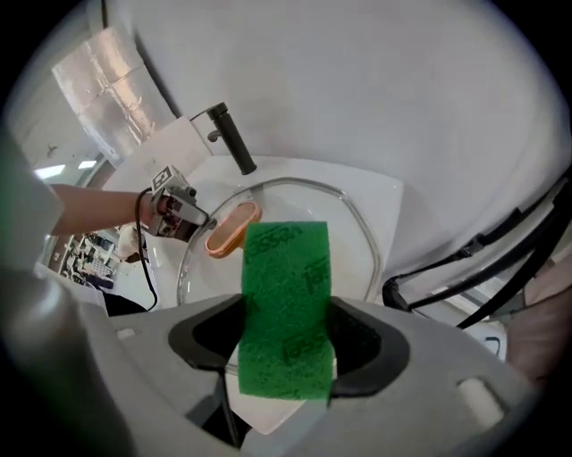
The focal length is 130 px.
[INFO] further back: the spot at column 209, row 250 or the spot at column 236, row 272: The spot at column 236, row 272.
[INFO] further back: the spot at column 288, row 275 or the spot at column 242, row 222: The spot at column 242, row 222.
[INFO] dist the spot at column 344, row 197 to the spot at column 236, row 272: 0.21 m.
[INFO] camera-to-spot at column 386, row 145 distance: 0.16 m.
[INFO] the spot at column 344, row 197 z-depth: 0.20 m.
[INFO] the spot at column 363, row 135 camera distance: 0.18 m.
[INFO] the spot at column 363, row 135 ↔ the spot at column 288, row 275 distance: 0.24 m.
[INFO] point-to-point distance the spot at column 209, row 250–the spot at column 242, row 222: 0.04 m.
